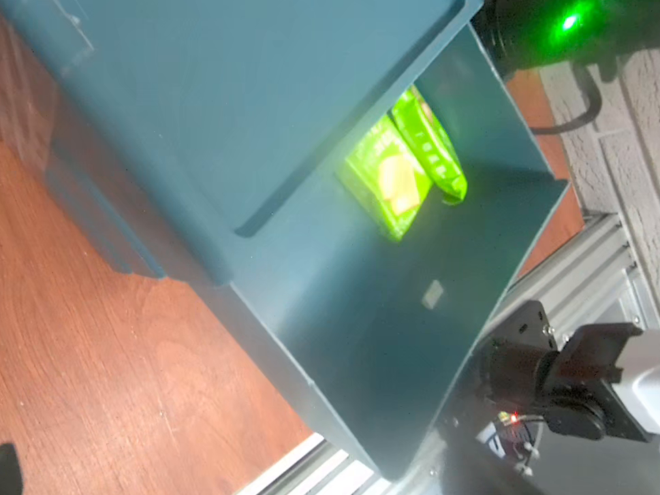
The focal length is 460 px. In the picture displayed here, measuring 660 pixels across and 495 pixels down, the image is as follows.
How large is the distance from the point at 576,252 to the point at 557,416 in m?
0.276

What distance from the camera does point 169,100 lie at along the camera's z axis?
14.6cm

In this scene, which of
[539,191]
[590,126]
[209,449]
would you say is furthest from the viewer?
[590,126]

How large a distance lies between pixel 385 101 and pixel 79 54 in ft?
0.402

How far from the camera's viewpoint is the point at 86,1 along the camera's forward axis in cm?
12.9

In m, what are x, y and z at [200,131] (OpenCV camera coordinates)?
(-0.046, -0.038, 0.152)

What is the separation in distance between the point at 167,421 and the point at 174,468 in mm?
36

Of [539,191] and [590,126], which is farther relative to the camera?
[590,126]

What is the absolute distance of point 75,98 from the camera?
0.130 meters

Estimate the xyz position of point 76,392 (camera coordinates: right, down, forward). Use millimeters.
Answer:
(-191, 103, 325)

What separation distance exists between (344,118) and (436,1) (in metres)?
0.082

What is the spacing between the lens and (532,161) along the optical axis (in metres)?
0.291

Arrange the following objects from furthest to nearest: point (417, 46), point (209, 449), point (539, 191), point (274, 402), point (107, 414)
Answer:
1. point (274, 402)
2. point (209, 449)
3. point (107, 414)
4. point (539, 191)
5. point (417, 46)

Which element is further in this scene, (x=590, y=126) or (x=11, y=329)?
(x=590, y=126)

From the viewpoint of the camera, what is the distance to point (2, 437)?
296mm

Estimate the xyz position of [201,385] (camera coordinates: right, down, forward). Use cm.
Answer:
(-11.0, 10.8, 38.2)

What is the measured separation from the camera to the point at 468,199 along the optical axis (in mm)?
306

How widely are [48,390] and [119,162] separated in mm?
253

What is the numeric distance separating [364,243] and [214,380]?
0.190 meters

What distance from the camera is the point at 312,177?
17.4 cm

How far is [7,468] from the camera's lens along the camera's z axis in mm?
78

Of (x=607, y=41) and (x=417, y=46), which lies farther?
(x=607, y=41)

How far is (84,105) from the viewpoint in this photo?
130mm
